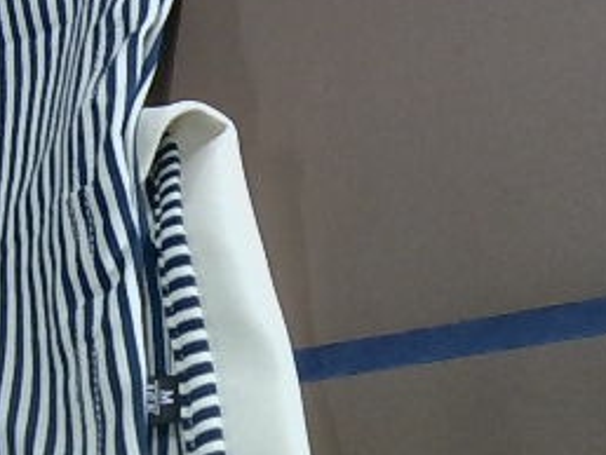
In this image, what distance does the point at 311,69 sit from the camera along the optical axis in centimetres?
31.3

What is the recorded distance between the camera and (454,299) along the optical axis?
0.873 ft

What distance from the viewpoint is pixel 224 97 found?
1.059ft

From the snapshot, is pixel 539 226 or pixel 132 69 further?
pixel 132 69

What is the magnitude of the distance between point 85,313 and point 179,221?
37 millimetres

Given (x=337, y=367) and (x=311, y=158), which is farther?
(x=311, y=158)

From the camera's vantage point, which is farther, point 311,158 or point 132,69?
point 132,69

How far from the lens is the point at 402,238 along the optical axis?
0.916 ft

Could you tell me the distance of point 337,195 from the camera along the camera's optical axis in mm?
293

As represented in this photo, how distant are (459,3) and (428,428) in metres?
0.119

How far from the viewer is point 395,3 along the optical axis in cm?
31.0

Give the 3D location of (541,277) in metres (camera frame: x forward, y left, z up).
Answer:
(0.259, -0.057, -0.012)

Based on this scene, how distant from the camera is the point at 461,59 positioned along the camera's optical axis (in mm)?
293

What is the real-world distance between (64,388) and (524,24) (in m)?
0.157

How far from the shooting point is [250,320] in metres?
0.276

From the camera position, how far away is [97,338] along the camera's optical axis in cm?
29.4

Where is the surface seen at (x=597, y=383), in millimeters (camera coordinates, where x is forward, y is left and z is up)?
(243, -67, -36)

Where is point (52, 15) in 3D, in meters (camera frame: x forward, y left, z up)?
(0.354, 0.078, 0.066)

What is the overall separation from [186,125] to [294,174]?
0.034 metres

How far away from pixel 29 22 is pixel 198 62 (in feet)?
0.207

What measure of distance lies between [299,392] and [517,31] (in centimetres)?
11.1

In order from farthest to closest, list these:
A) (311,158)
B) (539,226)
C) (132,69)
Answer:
1. (132,69)
2. (311,158)
3. (539,226)

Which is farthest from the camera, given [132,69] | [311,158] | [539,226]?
[132,69]
